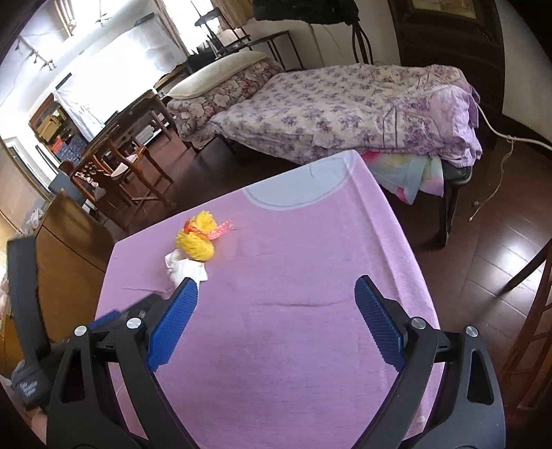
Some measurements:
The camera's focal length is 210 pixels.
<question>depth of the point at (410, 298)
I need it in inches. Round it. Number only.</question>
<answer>5</answer>
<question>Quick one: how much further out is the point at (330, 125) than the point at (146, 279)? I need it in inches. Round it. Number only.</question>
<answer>13</answer>
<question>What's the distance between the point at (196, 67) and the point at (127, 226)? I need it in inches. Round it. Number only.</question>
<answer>107</answer>
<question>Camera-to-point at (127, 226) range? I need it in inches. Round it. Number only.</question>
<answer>51</answer>
